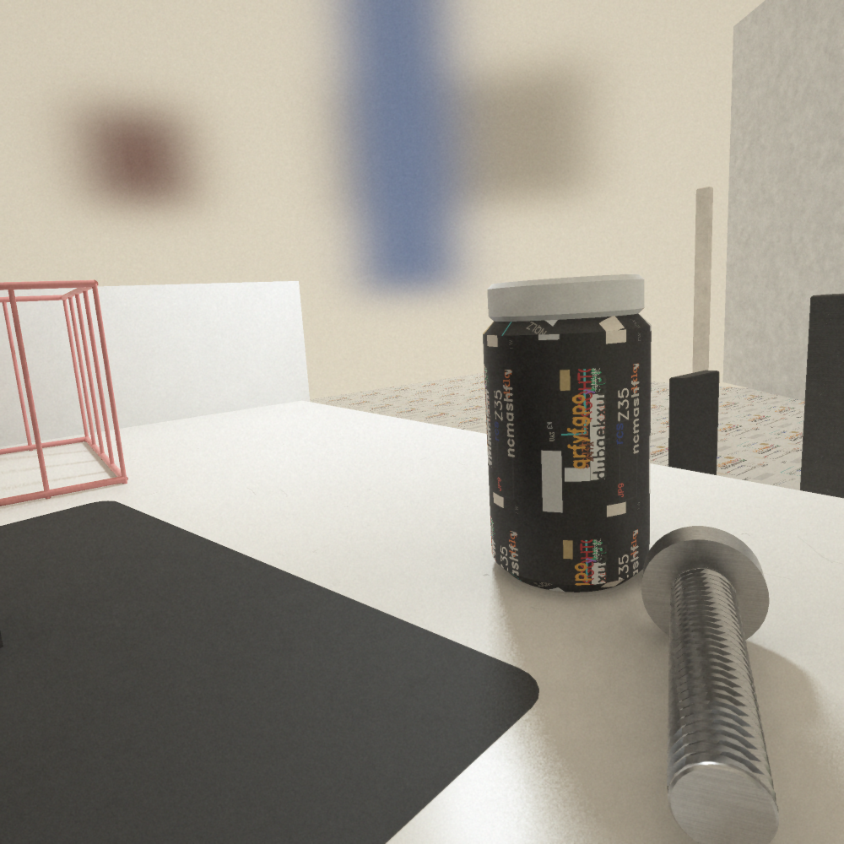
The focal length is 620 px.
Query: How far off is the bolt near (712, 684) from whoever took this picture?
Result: About 14.0 cm
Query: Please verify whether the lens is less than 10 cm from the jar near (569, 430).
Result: No
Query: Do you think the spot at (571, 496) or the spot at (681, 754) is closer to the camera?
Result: The spot at (681, 754)
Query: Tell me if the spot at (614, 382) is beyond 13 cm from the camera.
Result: Yes
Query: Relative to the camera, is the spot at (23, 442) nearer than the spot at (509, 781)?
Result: No
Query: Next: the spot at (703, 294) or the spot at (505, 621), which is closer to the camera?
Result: The spot at (505, 621)
